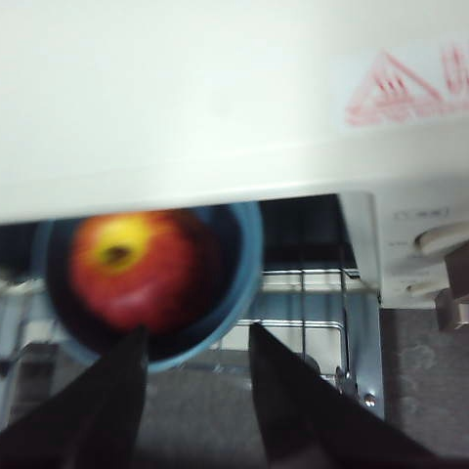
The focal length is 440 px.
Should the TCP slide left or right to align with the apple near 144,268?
Left!
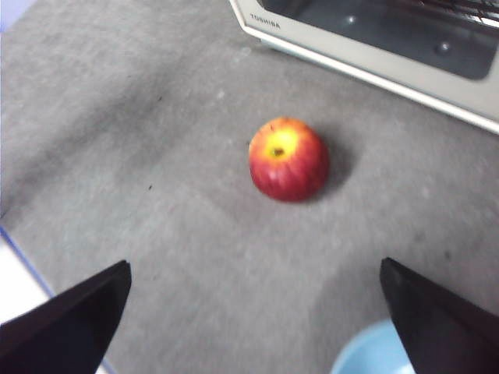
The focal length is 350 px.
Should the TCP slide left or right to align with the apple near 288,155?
Right!
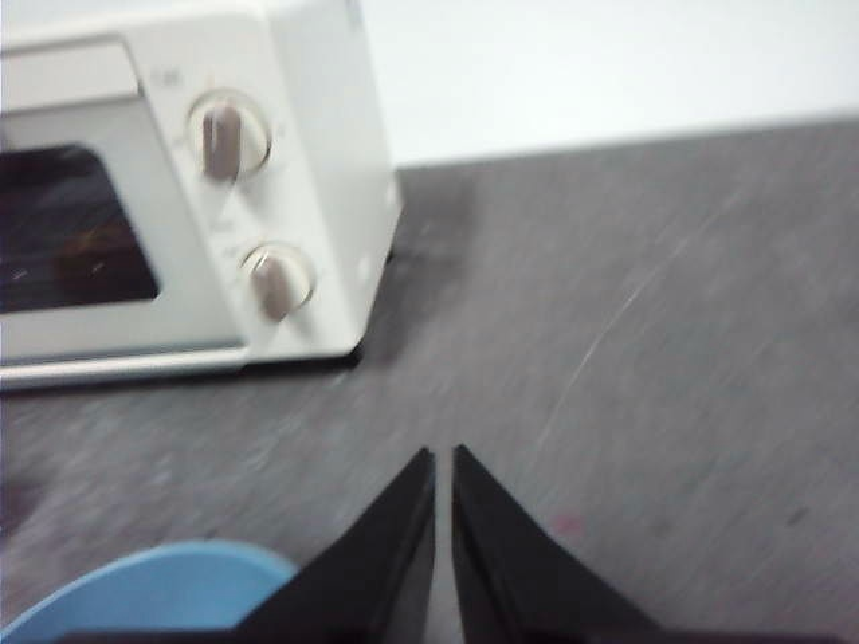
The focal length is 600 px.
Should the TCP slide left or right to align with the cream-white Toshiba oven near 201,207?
Left!
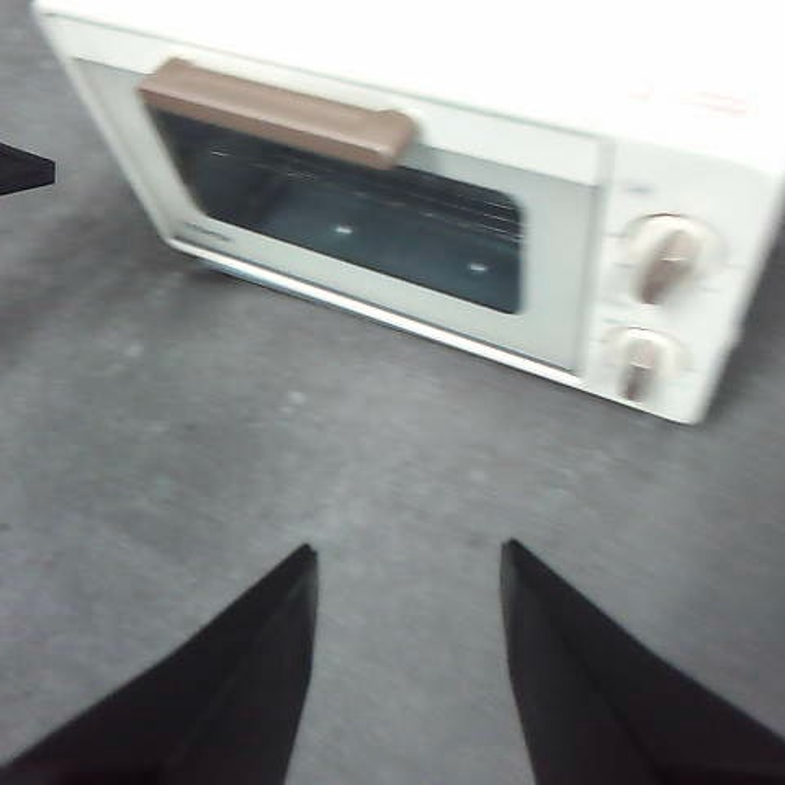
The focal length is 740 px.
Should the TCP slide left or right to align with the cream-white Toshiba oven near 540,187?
Right!
